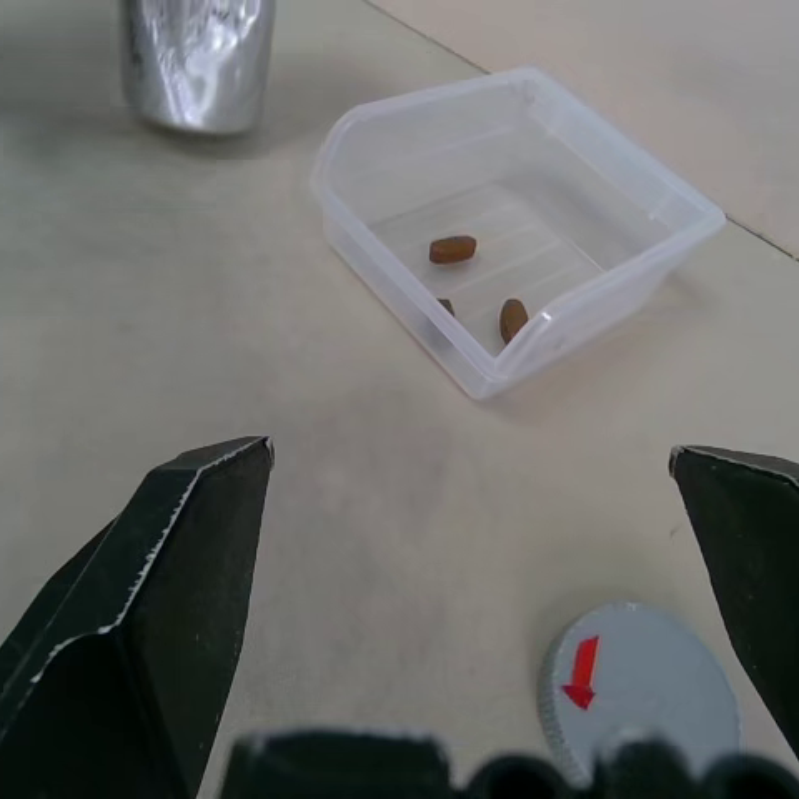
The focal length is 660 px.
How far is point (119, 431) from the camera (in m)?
0.18
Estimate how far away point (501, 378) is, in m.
0.20
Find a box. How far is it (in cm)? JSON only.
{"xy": [598, 300], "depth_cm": 20.0}
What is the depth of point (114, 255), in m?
0.22
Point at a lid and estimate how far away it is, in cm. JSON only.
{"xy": [636, 688], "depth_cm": 16.5}
